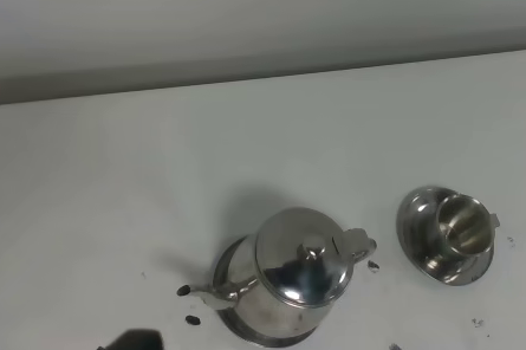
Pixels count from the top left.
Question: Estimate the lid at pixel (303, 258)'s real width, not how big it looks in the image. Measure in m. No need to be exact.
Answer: The lid at pixel (303, 258): about 0.07 m.

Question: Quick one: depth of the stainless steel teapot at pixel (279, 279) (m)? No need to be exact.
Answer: Somewhere near 0.47 m.

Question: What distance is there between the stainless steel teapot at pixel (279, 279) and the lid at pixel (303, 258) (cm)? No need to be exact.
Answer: ~2 cm

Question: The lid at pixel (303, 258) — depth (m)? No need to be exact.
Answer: The lid at pixel (303, 258) sits about 0.48 m away.

